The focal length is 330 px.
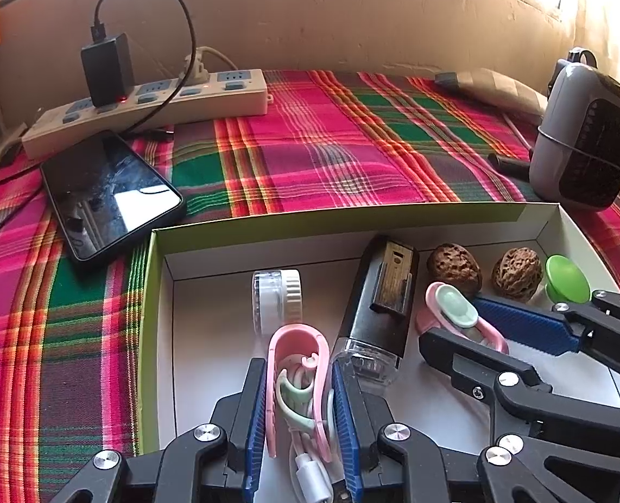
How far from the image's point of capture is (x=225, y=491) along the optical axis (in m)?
0.060

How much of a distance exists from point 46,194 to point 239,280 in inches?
7.48

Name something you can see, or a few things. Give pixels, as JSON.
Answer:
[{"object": "cable holder", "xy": [296, 376]}]

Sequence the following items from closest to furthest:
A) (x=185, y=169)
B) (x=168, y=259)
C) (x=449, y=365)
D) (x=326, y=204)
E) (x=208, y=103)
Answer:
(x=449, y=365) → (x=168, y=259) → (x=326, y=204) → (x=185, y=169) → (x=208, y=103)

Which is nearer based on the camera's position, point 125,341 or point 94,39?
point 125,341

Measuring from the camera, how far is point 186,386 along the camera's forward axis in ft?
0.396

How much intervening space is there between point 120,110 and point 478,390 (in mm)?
330

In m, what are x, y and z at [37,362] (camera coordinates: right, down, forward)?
(-0.134, 0.051, 0.117)

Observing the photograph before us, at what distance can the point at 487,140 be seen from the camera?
0.315 metres

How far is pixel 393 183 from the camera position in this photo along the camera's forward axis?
22.5cm

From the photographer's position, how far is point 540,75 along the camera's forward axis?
48.8 cm

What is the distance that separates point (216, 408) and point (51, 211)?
207 mm

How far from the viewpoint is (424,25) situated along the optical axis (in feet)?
1.331

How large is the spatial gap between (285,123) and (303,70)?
0.525 feet

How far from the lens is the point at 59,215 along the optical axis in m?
0.173

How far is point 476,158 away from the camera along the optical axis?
0.279 metres

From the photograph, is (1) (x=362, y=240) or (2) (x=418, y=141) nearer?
(1) (x=362, y=240)

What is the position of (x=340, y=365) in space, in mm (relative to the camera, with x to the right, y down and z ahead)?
(11, 39, 110)
